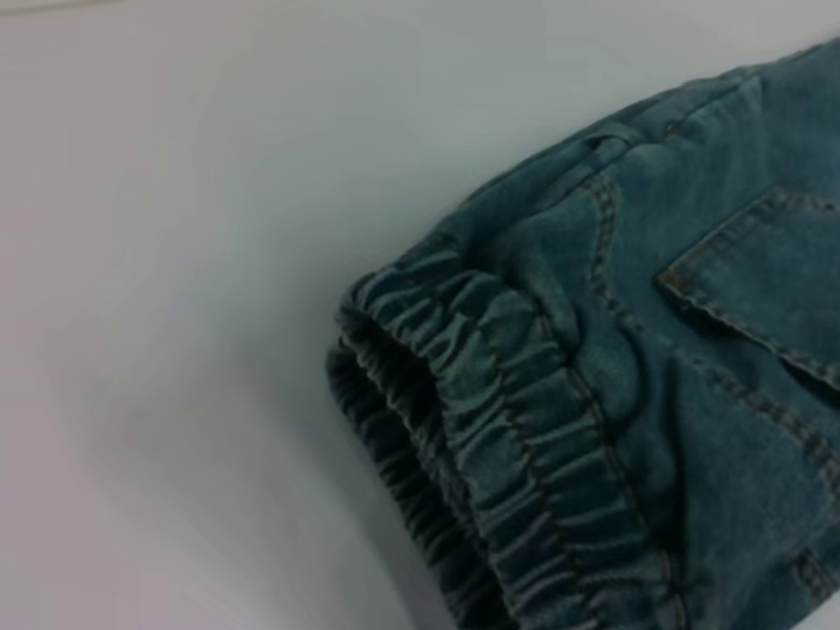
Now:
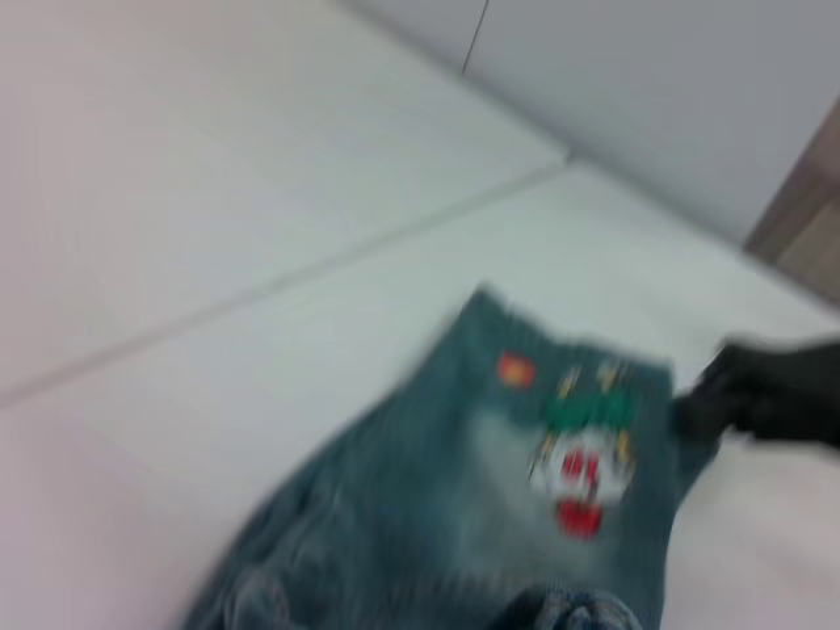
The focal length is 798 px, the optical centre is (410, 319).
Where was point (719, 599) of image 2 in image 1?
out of view
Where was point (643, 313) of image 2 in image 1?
out of view
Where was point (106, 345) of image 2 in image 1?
out of view
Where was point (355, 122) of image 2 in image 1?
out of view
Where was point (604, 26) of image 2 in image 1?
out of view
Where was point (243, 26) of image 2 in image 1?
out of view
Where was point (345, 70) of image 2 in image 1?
out of view
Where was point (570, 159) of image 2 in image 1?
out of view
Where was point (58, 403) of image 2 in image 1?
out of view
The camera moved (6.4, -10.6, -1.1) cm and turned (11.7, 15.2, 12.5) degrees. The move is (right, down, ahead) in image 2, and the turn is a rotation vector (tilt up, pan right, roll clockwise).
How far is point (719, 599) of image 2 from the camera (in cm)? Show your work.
Match in image 1: out of view, so can't triangulate
Depth by eye ≈ 43.4 cm
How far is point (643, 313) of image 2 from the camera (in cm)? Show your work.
Match in image 1: out of view, so can't triangulate
Depth by eye ≈ 64.6 cm
